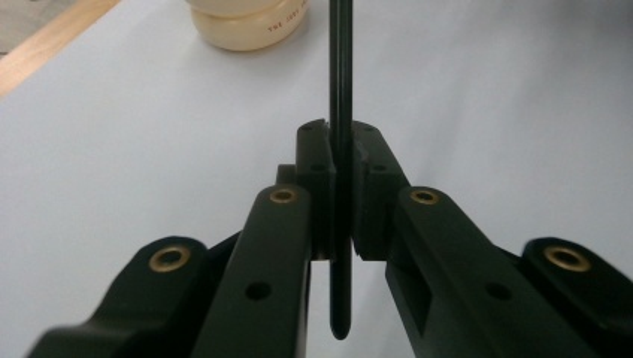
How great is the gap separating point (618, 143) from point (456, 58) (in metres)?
0.12

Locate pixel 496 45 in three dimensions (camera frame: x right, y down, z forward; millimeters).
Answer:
(140, -102, 247)

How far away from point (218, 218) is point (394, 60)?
0.18 metres

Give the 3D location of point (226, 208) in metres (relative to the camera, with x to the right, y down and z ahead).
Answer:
(-0.057, 0.019, 0.206)

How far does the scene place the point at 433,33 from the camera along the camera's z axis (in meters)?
0.26

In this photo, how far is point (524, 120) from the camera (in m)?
0.21

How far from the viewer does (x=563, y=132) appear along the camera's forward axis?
0.672ft

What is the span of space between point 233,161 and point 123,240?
8.5 cm

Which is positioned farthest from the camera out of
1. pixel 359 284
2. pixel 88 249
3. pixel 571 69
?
pixel 571 69

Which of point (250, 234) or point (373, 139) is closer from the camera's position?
point (250, 234)

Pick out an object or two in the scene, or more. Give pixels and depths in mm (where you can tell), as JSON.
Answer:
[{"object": "rod", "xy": [341, 67]}, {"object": "pot", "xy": [247, 26], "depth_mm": 249}]

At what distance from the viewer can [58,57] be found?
1.005ft

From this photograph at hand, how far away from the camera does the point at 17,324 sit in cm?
18.6

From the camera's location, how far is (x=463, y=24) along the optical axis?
26.2 centimetres

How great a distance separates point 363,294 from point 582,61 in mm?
228

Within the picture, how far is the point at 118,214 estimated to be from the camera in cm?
21.4

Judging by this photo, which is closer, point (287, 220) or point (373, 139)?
point (287, 220)

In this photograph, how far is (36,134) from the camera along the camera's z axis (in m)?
0.26
